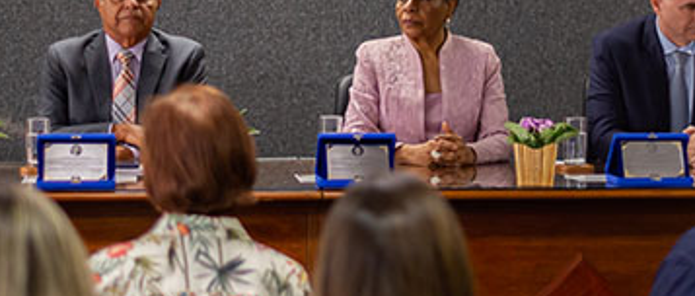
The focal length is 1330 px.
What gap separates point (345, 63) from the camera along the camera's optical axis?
19.6ft

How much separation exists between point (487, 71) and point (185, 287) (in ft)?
7.78

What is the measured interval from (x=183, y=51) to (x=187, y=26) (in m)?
1.35

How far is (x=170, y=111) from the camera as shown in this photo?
2372mm

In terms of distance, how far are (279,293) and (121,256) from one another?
0.91 ft

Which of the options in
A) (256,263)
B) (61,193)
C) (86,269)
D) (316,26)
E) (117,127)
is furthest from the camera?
(316,26)

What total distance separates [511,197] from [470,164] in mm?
569

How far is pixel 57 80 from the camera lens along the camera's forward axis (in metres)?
4.53

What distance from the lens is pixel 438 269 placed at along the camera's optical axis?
1.60 meters

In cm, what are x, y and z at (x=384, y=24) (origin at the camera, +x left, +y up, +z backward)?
(-17, 55, -596)

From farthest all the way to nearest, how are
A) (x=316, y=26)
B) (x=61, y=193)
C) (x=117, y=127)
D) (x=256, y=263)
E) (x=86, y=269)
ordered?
(x=316, y=26) > (x=117, y=127) > (x=61, y=193) > (x=256, y=263) > (x=86, y=269)

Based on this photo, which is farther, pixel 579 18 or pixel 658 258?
pixel 579 18

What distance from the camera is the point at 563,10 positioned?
607cm

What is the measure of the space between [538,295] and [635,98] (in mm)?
1038

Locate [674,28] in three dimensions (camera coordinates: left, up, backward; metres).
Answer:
(-1.06, 0.39, -4.36)

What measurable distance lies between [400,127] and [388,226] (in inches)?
111

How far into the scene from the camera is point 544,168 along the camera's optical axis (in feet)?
12.3

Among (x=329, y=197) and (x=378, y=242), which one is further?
(x=329, y=197)

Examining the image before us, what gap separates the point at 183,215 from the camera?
2335mm

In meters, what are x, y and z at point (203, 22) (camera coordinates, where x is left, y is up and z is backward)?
(0.64, 0.56, -5.90)

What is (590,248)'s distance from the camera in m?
3.63

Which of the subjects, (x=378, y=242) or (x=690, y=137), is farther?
(x=690, y=137)

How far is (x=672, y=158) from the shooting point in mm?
3711
